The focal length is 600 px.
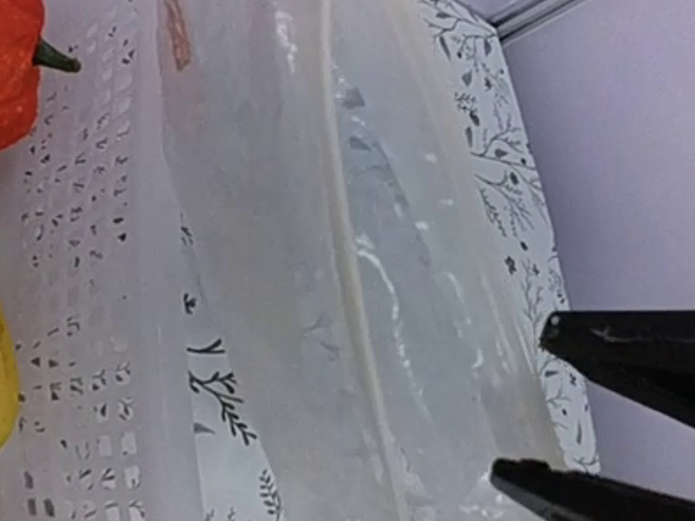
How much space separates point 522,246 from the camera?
551 mm

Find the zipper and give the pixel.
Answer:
(355, 302)

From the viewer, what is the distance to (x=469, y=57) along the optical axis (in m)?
0.60

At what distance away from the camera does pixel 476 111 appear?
22.51 inches

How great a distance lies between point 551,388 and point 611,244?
0.20 meters

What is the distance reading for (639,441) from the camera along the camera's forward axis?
578 mm

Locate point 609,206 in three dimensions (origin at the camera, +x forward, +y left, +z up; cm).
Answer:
(62.2, -29.2, 6.2)

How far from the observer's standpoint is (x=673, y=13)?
567 millimetres

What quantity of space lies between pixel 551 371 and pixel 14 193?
0.46 meters

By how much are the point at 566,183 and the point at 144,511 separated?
2.028ft

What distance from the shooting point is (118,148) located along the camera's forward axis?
0.635 feet

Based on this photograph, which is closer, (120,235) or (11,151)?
(120,235)

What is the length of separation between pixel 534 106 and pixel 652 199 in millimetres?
195

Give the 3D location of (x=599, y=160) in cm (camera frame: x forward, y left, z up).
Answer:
(63.3, -28.5, 11.6)

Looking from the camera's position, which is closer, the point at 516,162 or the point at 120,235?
the point at 120,235

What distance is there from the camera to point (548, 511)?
0.10 m

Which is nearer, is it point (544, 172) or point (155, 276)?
point (155, 276)

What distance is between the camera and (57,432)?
19.1cm
